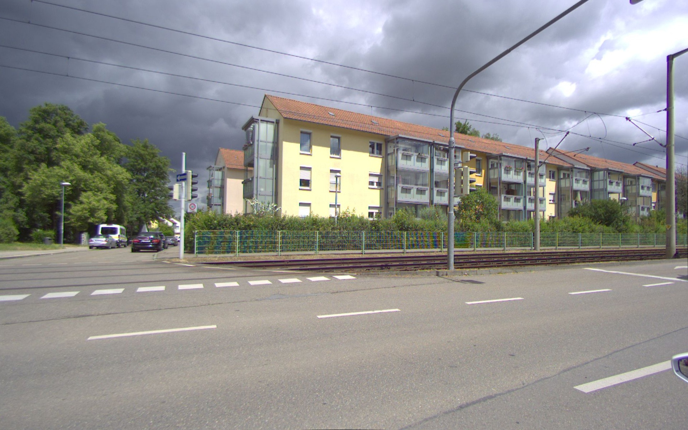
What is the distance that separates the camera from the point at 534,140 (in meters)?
23.3

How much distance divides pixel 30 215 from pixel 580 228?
63447mm

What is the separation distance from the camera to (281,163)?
84.6 ft

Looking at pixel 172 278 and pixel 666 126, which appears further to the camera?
pixel 666 126

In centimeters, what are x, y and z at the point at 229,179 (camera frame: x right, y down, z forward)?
(-1767, -556, 5323)

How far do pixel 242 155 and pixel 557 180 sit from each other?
45074mm

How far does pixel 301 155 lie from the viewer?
26.5 metres

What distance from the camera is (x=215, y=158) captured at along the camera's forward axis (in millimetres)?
59084

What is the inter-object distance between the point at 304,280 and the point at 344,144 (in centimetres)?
2108

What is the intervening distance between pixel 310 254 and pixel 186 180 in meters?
5.90

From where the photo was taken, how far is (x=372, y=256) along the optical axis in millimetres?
16249

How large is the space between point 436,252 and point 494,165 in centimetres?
2233

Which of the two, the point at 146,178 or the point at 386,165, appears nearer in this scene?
the point at 386,165

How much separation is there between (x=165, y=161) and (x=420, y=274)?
6794 cm

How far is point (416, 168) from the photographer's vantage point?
29.7 m

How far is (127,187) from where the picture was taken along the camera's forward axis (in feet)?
194

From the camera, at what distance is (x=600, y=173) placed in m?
41.9

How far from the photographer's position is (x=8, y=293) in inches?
259

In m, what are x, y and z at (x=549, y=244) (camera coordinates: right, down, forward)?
(15.70, 1.98, 27.37)

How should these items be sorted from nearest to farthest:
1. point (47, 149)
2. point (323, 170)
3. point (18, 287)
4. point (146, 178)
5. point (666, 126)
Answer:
point (18, 287) → point (666, 126) → point (323, 170) → point (47, 149) → point (146, 178)

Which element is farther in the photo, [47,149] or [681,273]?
[47,149]

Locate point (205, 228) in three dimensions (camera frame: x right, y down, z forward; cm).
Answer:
(-685, 48, 1710)

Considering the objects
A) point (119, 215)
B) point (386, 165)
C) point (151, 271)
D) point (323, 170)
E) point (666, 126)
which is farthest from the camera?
point (119, 215)
